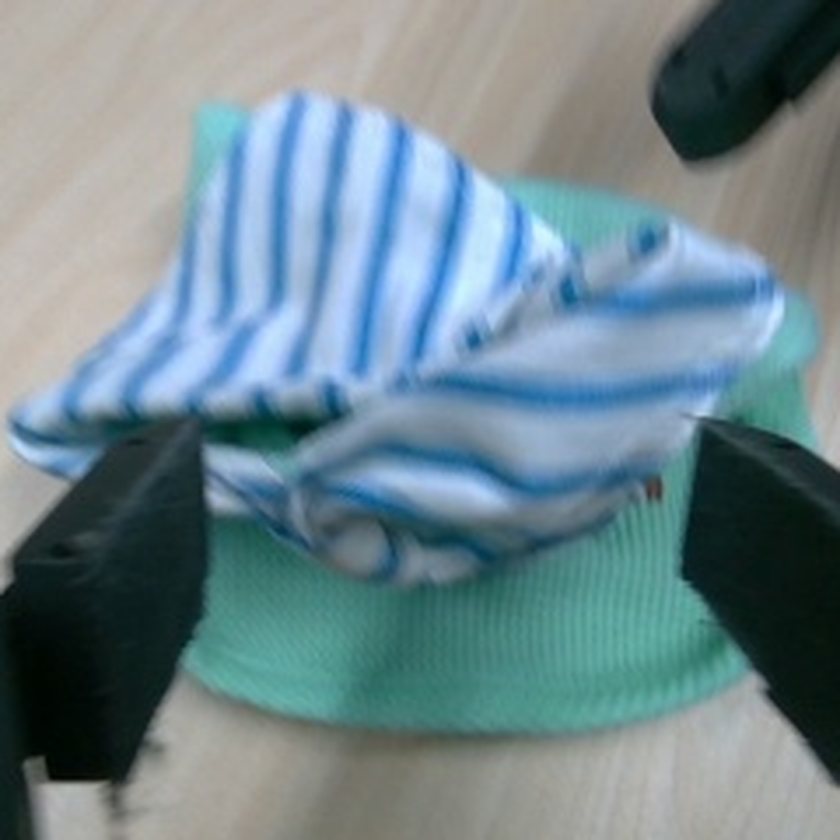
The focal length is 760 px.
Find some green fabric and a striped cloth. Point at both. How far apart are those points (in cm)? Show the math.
Green fabric: at (575, 642), depth ≈ 16.7 cm
Striped cloth: at (498, 369), depth ≈ 12.3 cm
Difference across the image ≈ 6.2 cm
Depth difference = 16.7 − 12.3 = 4.4 cm
Straight-line distance = √(difference across the image² + depth difference²) = √(6.2² + 4.4²) = 7.6 cm
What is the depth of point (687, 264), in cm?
11.3
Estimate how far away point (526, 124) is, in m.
0.238
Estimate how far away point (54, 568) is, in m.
0.068
